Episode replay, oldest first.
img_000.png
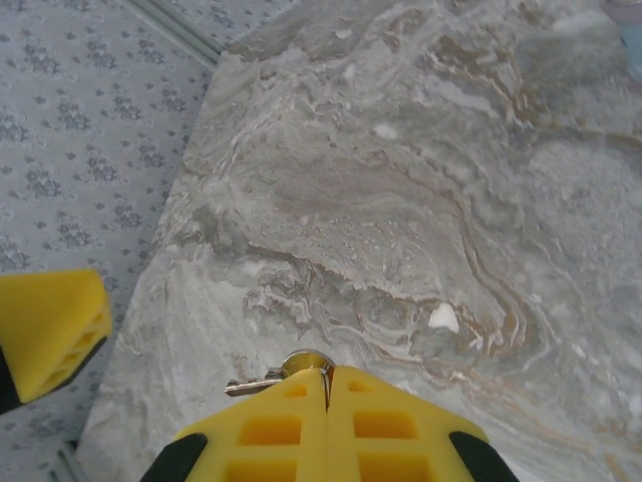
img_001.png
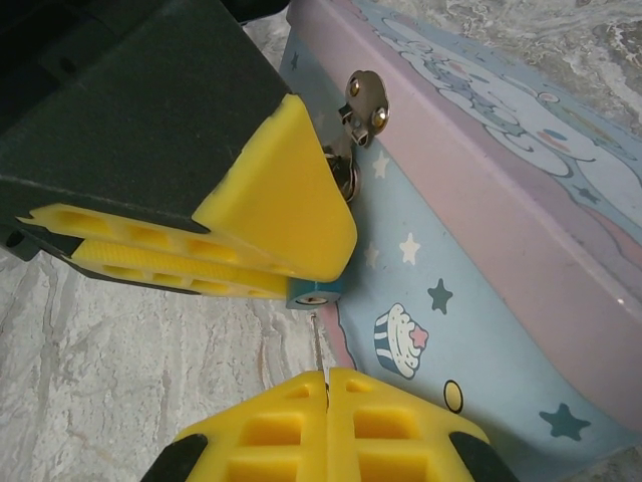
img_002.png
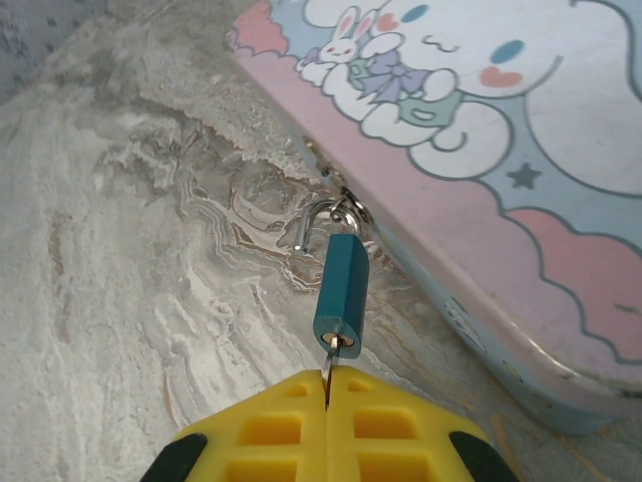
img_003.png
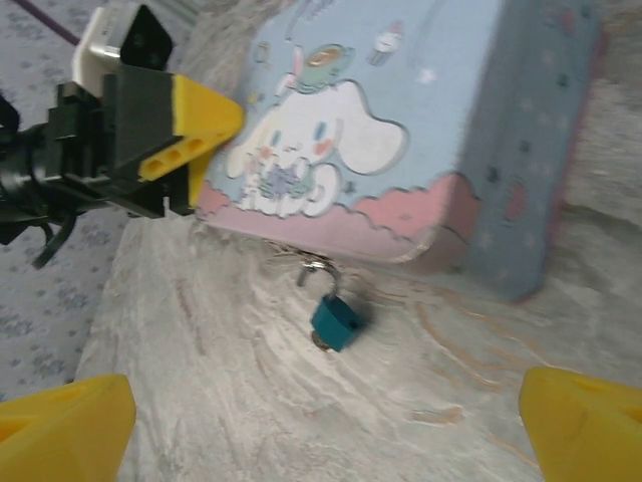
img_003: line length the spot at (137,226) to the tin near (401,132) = 578 millimetres
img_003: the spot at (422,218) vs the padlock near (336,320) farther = the padlock near (336,320)
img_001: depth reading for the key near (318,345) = 206 millimetres
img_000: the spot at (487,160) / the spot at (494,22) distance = 126 millimetres
